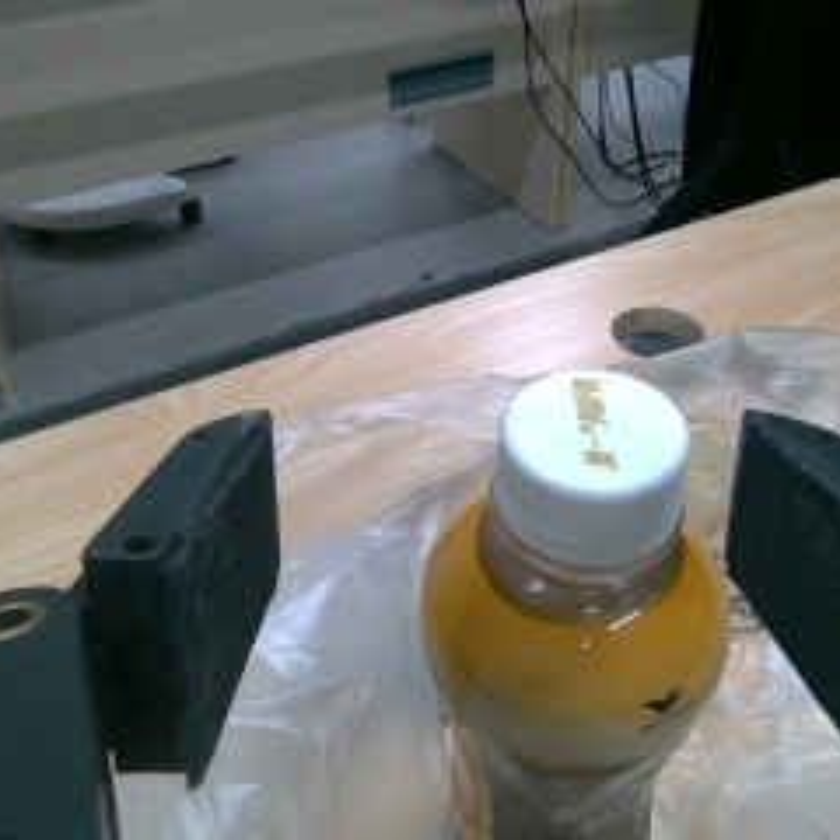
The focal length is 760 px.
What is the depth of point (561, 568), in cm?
11.9
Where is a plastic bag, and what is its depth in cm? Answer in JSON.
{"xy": [327, 764], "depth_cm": 16.5}
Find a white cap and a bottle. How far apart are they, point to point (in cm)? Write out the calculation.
White cap: at (596, 442), depth ~ 11.4 cm
Bottle: at (575, 593), depth ~ 12.2 cm
Difference in the image plane ~ 2.4 cm
Depth difference = 12.2 - 11.4 = 0.8 cm
Total distance = sqrt(difference in the image plane**2 + depth difference**2) = sqrt(2.4**2 + 0.8**2) = 2.5 cm
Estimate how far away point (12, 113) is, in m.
1.112
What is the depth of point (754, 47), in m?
1.242
